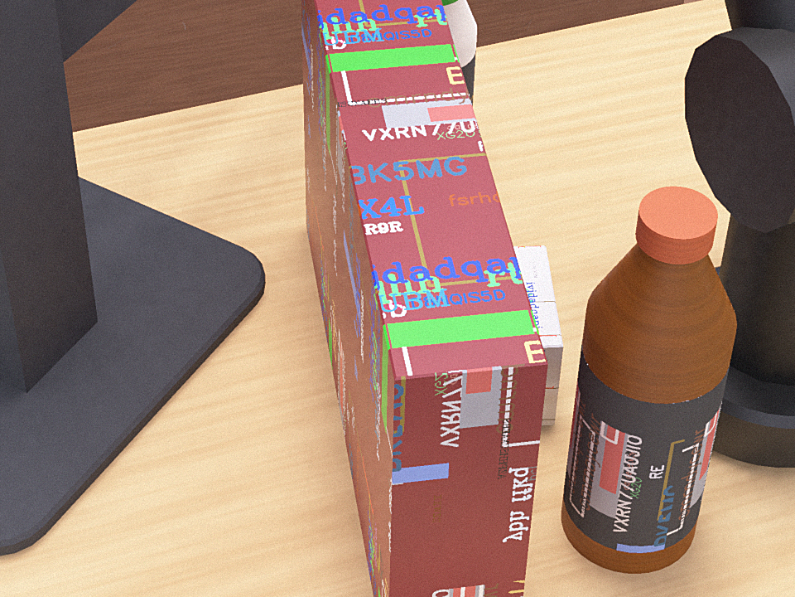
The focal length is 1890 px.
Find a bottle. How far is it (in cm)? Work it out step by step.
Position in the image: (649, 390)
Edges: (579, 365), (723, 393)
Apparent size = √((723 - 579)² + (393 - 365)²) = 147 px
Real size ≈ 5.9 cm
Distance = focal length · real size / apparent size = 1890 · 5.9 / 147 = 75.9 cm
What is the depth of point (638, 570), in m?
0.826
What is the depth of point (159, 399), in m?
0.884
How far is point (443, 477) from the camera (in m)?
0.703
